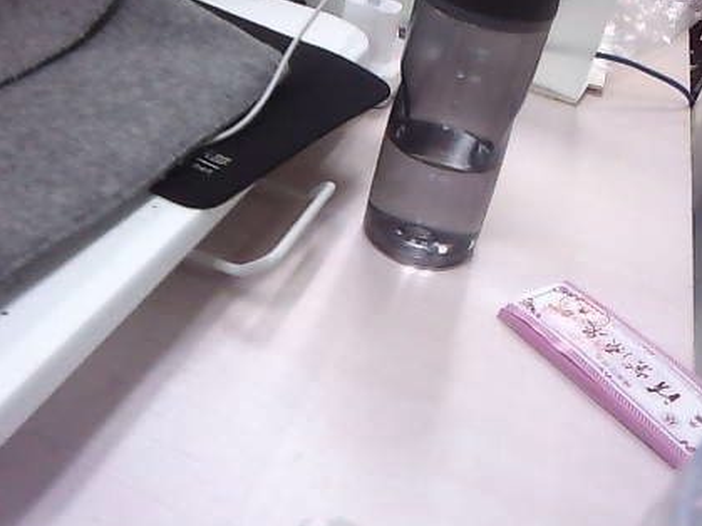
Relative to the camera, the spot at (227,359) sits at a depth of 35.8 cm.
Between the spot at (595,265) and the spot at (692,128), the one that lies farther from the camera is the spot at (692,128).
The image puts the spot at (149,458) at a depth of 30.8 cm.
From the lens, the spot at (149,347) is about 35.5 cm away.
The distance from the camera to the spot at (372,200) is 44.6 cm.
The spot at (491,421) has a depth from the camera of 35.5 cm.
